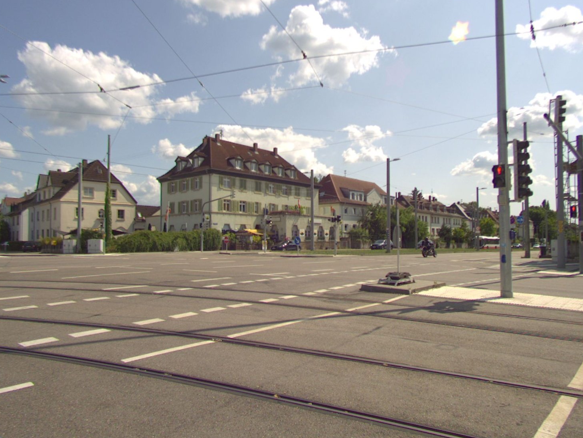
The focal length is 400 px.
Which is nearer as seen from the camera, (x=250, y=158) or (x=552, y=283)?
(x=552, y=283)

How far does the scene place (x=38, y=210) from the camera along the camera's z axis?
6549cm

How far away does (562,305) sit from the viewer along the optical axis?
8515 mm

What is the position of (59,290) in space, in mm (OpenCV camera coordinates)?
(-6008, 1789, 10254)

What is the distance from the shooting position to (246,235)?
50.3 m

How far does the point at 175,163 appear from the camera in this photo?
5865cm

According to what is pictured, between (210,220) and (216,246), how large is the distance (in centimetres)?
613

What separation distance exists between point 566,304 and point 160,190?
58249 millimetres

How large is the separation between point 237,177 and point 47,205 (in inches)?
1194

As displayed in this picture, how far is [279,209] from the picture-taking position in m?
60.9

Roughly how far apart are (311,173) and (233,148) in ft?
72.3

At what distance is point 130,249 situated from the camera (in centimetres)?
4093

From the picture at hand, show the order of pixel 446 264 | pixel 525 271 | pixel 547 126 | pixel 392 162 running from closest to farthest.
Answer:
pixel 547 126 < pixel 525 271 < pixel 446 264 < pixel 392 162

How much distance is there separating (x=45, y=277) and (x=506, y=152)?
14.3 m

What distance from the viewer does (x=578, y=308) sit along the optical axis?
8062mm

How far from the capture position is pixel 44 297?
8931 millimetres

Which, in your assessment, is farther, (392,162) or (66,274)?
(392,162)

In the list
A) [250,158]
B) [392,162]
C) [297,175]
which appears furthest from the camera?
[297,175]

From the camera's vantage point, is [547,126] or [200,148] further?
[200,148]

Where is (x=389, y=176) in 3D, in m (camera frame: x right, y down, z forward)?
(9.13, -3.87, 37.26)

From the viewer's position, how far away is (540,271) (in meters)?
20.1

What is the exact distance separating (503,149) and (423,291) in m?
3.85

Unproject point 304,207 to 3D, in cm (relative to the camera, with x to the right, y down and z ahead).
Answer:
(210, -184, 6519)
